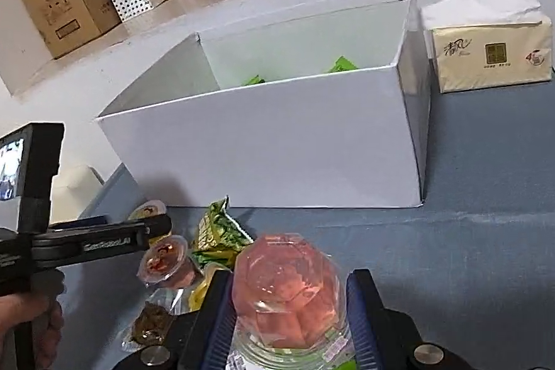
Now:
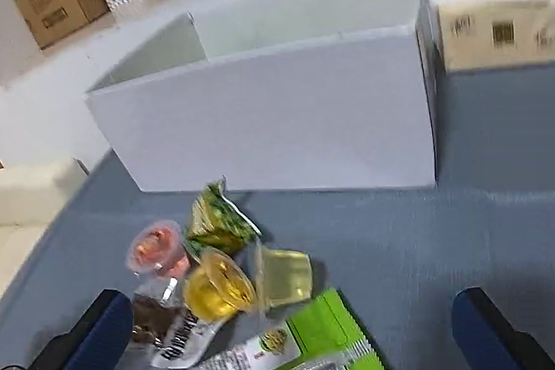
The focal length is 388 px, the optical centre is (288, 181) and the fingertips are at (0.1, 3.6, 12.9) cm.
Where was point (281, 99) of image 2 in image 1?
[277, 126]
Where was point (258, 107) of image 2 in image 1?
[257, 133]
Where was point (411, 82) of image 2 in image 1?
[395, 113]
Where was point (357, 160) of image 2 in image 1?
[347, 182]
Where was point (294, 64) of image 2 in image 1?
[288, 96]
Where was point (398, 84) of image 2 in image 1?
[383, 116]
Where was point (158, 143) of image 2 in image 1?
[167, 162]
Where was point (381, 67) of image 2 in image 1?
[367, 102]
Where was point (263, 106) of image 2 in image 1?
[262, 132]
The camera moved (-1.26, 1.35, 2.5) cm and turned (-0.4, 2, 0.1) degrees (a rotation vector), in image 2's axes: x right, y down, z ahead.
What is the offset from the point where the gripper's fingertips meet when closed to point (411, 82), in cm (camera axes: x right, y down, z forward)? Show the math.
Same point in image 1: (395, 113)
Lens distortion: too large to triangulate
Estimated depth ≈ 21.1 cm
Right of the camera ≈ 7.2 cm
Down from the camera ≈ -5.8 cm
From the fingertips = (right, down, depth) - fingertips = (7.2, -5.8, 21.1) - (0.1, 3.6, 12.9) = (7.1, -9.4, 8.2) cm
If I closed now, would that point be between the fingertips? no
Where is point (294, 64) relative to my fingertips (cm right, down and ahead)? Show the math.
Same point in image 1: (288, 96)
Lens distortion: too large to triangulate
Estimated depth ≈ 22.5 cm
Right of the camera ≈ 0.4 cm
Down from the camera ≈ -7.0 cm
From the fingertips = (right, down, depth) - fingertips = (0.4, -7.0, 22.5) - (0.1, 3.6, 12.9) = (0.3, -10.6, 9.6) cm
If I closed now, would that point be between the fingertips? no
